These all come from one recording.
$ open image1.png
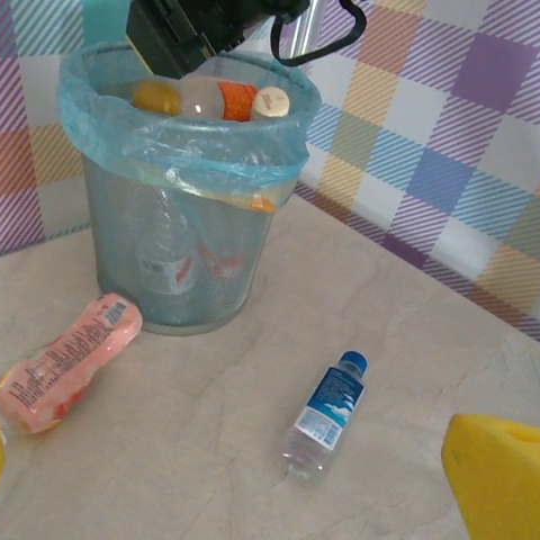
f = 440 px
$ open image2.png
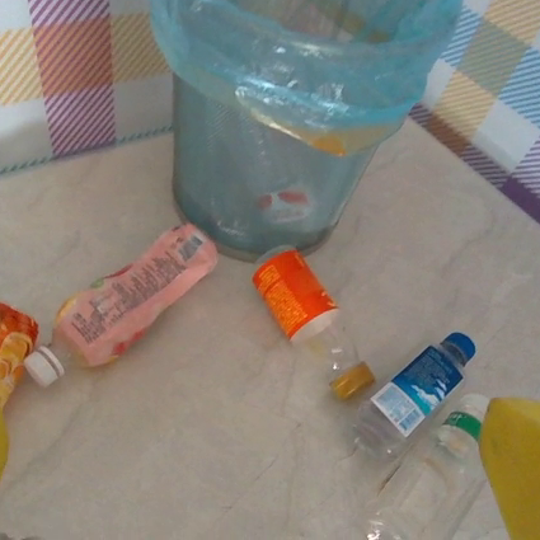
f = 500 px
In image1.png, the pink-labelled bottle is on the left.
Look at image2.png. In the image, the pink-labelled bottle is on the left.
